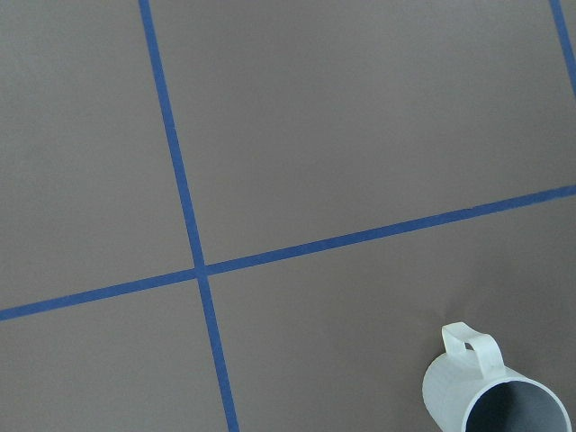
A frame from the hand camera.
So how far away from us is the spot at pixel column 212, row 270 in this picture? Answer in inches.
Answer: 15.8 in
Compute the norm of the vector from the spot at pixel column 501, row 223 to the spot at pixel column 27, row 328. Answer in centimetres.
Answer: 46.5 cm
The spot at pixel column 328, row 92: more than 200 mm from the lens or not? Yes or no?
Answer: Yes
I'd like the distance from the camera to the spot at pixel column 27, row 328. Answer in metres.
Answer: 0.396 m
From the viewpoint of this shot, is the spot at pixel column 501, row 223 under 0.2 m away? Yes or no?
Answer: No
